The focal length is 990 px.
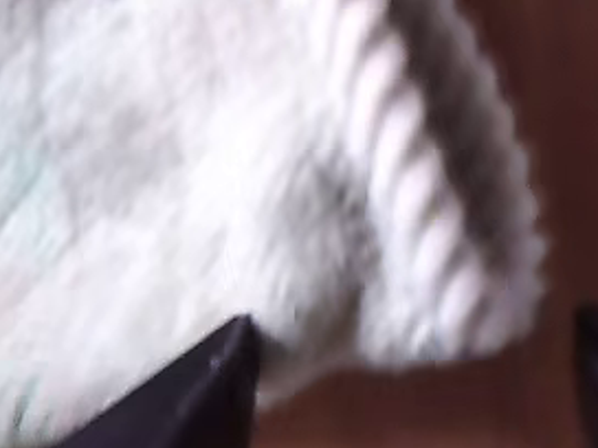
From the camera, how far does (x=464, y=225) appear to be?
119mm

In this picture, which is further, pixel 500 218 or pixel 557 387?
pixel 557 387

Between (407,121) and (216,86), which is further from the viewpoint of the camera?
(216,86)

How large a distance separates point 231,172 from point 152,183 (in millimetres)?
19

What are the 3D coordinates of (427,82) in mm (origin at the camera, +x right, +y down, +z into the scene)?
(16, -17, 121)

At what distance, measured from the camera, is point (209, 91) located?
0.151 meters

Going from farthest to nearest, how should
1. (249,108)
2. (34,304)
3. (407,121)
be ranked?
(34,304) → (249,108) → (407,121)

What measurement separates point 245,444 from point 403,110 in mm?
46

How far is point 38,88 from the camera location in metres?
0.164

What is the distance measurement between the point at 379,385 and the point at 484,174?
0.182 ft

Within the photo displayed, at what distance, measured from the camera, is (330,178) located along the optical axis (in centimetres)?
13.3

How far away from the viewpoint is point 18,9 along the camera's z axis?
6.44 inches

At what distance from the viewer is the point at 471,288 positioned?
11.6cm

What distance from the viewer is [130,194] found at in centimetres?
16.3

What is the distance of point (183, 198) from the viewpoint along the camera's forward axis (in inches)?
6.19

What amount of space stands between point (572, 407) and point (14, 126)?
0.331 feet

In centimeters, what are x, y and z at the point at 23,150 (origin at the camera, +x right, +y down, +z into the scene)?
(-4.5, -1.2, 16.8)

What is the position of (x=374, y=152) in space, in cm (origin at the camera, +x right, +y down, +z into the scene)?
(0.9, -0.8, 11.8)

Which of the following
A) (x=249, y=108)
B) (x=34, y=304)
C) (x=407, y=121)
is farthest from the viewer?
(x=34, y=304)

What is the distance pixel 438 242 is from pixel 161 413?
3.6cm

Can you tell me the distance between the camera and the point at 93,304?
0.168 meters

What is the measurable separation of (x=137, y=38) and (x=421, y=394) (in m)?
0.073

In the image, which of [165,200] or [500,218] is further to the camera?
[165,200]
